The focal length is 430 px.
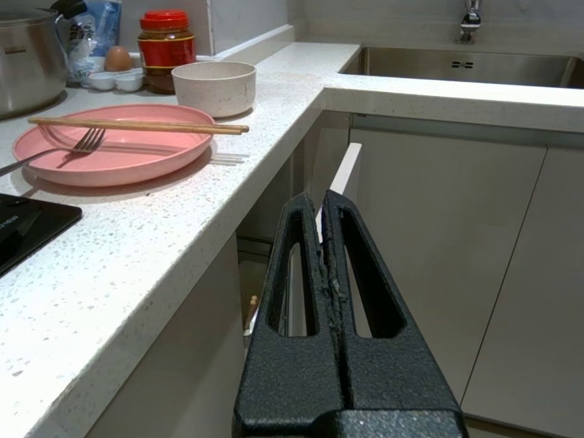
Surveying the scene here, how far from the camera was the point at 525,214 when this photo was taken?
759mm

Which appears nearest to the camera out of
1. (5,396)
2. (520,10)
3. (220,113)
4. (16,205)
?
(5,396)

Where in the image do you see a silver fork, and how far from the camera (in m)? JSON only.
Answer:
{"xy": [5, 170], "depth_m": 0.422}

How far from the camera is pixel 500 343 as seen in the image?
923mm

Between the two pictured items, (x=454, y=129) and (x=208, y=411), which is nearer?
(x=208, y=411)

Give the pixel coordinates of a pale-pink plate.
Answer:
(130, 162)

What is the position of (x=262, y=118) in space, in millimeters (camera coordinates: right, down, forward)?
(-42, -136, 585)

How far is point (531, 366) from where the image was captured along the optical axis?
3.054ft

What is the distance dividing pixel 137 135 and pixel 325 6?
94.5 cm

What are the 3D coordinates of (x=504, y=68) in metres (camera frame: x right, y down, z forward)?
(0.525, -0.373, 1.081)

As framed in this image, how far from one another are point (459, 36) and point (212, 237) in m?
1.104

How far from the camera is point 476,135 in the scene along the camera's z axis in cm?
71.1

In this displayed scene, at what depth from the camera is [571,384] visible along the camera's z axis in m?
0.927

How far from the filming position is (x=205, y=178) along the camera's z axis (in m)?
0.418

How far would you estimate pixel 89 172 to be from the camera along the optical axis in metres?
0.367

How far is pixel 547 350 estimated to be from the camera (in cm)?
89.9

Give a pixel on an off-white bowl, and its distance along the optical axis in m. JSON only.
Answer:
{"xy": [214, 87], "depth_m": 0.549}

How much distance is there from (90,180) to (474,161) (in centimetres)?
60.8

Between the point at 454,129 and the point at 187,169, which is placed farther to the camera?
the point at 454,129

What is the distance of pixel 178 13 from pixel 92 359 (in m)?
0.599
